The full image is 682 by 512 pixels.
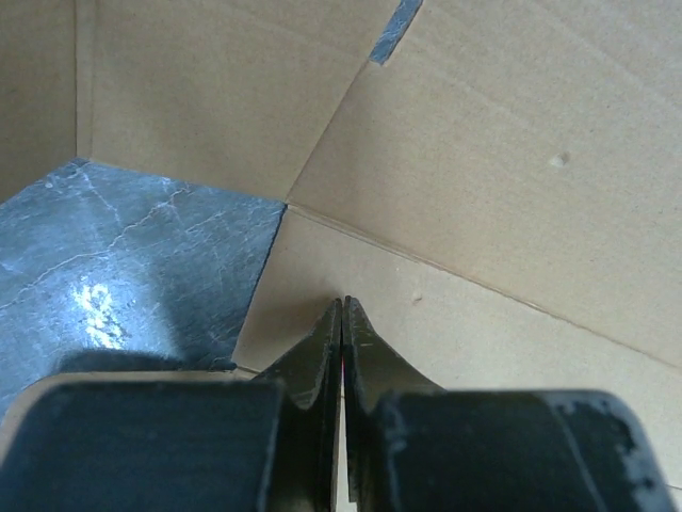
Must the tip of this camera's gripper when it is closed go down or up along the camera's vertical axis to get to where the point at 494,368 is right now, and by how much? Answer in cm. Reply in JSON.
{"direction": "down", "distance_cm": 2.9}

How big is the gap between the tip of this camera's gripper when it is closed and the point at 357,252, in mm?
22

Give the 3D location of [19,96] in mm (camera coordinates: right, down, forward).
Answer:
(-91, -45, 115)

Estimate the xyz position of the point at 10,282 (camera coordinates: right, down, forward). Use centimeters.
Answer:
(-9.9, 0.7, 12.1)

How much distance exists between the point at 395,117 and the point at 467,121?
0.094 feet

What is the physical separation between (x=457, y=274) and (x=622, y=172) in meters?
0.09

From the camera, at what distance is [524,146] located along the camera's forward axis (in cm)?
16.5

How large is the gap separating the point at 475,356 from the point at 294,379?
0.11 m

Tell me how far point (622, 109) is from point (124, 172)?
19.3 cm

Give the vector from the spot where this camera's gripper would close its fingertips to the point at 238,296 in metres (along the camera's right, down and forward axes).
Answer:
(-0.036, -0.005, -0.006)

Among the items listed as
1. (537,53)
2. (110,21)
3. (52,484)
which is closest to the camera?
(52,484)

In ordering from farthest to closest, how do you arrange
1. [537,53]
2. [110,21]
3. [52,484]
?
1. [537,53]
2. [110,21]
3. [52,484]

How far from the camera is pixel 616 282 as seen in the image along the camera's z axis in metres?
0.18

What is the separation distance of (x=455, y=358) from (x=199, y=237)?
0.11 meters

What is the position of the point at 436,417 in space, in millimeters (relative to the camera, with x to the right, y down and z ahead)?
(7, 13, 33)

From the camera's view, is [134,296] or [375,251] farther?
[375,251]

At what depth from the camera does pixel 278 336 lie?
0.15 m

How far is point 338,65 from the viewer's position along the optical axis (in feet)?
0.47

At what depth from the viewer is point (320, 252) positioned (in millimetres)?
150

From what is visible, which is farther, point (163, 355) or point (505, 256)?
point (505, 256)

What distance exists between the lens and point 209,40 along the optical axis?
131 mm

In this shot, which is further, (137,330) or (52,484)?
(137,330)

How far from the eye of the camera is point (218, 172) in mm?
138

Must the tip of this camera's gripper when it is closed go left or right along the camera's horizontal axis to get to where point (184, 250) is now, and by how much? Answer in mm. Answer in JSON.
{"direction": "left", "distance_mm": 52}

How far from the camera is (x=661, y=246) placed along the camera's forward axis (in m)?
0.19

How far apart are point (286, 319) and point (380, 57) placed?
0.324 feet

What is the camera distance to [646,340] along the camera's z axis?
19.5 centimetres
